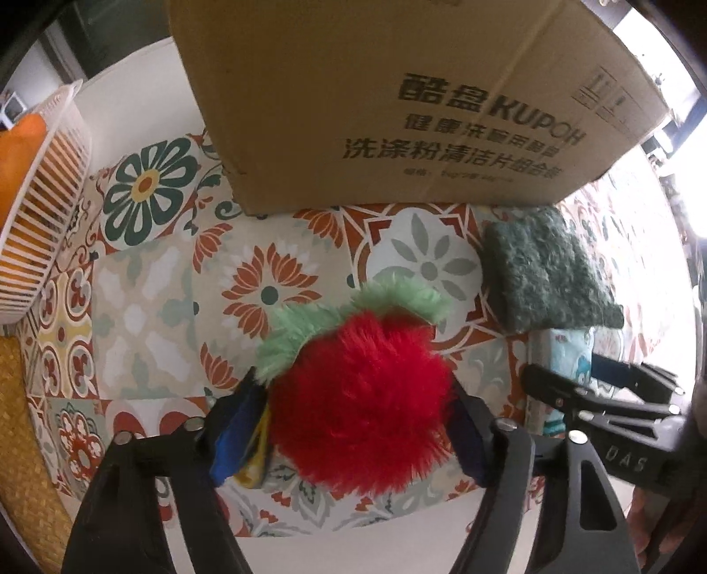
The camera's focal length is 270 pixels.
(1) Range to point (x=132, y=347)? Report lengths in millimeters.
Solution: 128 mm
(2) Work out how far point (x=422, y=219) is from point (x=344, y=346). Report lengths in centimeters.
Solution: 11.0 cm
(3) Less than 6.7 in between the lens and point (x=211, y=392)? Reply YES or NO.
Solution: YES
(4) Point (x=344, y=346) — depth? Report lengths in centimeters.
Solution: 8.7 cm
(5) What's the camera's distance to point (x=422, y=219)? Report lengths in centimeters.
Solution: 16.2 cm
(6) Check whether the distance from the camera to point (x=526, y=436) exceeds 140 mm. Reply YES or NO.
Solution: NO
